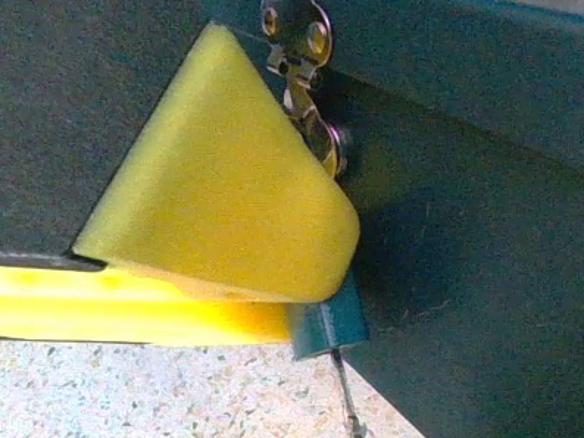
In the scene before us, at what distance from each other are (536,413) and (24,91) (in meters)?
0.082

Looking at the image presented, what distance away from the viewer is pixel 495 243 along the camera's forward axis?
80 millimetres

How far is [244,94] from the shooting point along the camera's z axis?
79 mm

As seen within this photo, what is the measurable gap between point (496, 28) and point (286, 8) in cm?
4.2

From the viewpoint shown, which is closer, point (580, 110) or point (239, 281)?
point (580, 110)

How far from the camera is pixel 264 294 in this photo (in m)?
0.083

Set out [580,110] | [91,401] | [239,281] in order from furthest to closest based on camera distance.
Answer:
[91,401] → [239,281] → [580,110]

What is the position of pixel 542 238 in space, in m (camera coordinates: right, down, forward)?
(0.033, 0.003, 0.072)

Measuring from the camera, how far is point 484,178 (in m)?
0.077

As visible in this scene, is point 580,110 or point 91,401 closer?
point 580,110

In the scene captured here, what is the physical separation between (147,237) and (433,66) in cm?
4.1

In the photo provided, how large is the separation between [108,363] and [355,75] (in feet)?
0.639

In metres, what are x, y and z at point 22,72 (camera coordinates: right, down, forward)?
(-0.031, -0.017, 0.072)

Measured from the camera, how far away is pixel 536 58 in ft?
0.196

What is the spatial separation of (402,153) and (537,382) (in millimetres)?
41

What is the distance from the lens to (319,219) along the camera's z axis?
0.087 m

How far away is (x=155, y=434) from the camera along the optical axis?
209 millimetres

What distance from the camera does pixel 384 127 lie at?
0.091 meters

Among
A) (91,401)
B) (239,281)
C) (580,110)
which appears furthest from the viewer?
(91,401)

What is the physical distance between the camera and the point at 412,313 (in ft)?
0.336

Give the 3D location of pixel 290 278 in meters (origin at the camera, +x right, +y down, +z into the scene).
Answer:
(0.000, 0.009, 0.085)
